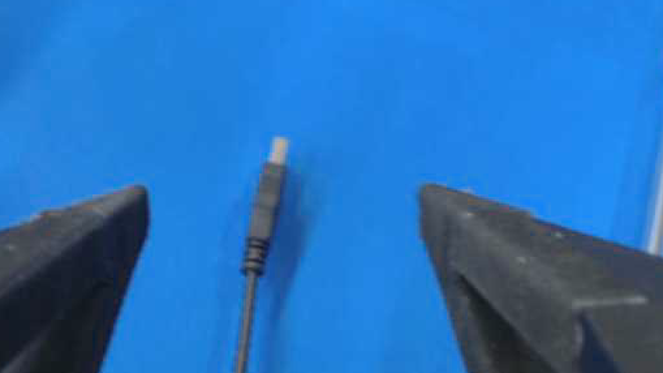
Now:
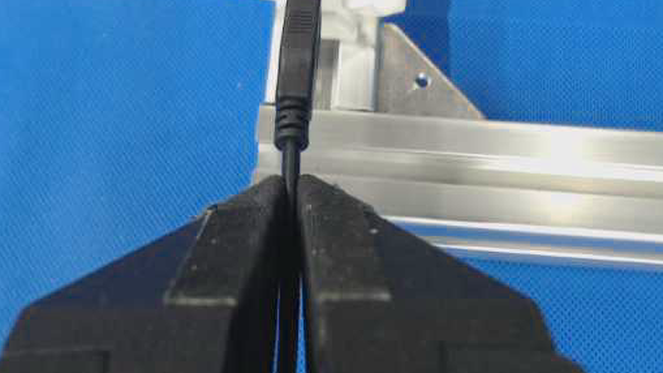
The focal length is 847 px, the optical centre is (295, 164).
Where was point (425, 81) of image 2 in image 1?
out of view
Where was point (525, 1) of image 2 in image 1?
out of view
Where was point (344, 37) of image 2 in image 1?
out of view
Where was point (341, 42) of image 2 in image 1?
out of view
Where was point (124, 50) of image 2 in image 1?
out of view
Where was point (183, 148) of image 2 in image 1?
out of view
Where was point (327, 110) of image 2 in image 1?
out of view
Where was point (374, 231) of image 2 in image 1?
on the gripper
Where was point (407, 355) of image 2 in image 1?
on the gripper
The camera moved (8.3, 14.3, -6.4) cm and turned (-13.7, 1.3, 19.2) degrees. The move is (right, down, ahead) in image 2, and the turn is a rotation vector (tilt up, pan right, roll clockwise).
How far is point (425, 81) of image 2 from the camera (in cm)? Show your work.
Match in image 1: out of view, so can't triangulate
Estimated depth ~ 22.7 cm
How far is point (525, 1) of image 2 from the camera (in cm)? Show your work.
Match in image 1: out of view, so can't triangulate
Estimated depth ~ 26.1 cm
